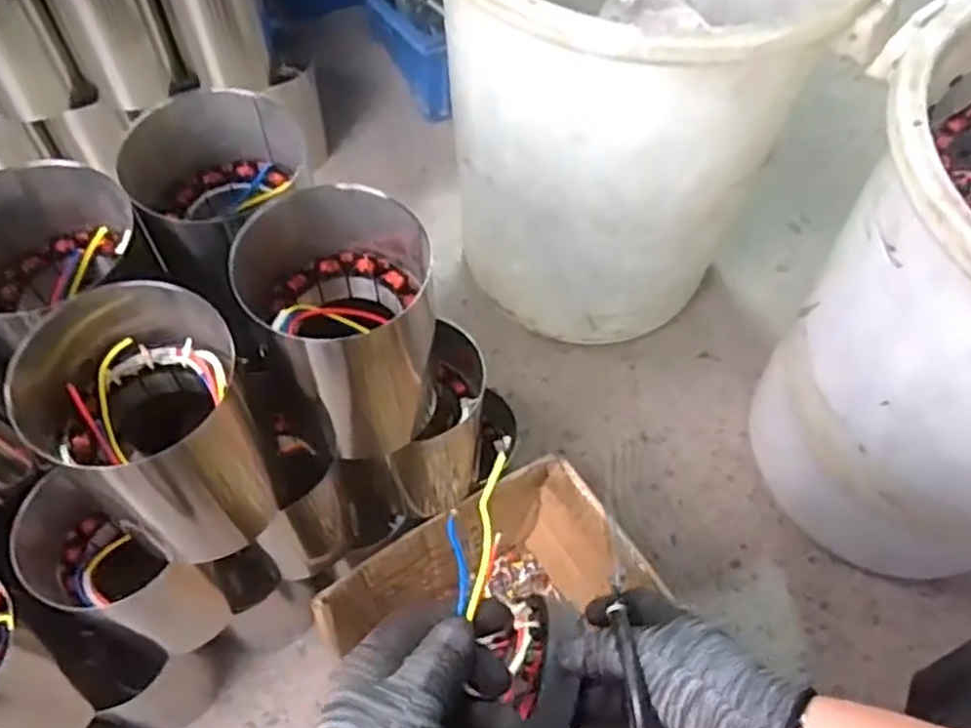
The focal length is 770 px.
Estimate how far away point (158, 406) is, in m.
0.461
